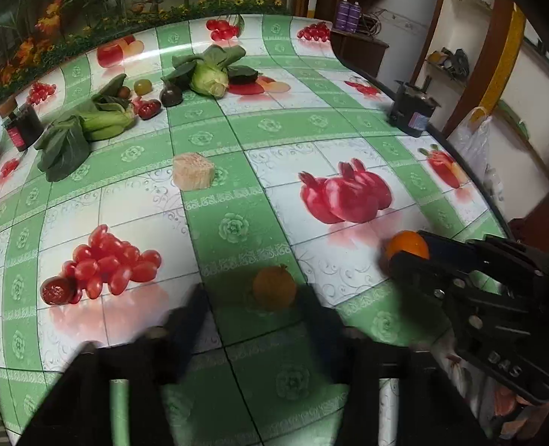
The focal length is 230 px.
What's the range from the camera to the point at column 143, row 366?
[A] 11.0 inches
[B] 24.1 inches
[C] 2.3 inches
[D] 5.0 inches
C
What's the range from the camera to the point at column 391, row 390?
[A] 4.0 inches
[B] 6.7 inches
A
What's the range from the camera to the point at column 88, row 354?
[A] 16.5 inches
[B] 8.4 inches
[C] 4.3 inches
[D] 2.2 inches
D
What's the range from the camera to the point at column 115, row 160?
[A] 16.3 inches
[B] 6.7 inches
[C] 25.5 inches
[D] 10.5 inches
B
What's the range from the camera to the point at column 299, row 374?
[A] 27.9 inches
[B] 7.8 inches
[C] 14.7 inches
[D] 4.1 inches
D
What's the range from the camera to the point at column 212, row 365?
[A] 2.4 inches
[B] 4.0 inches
B
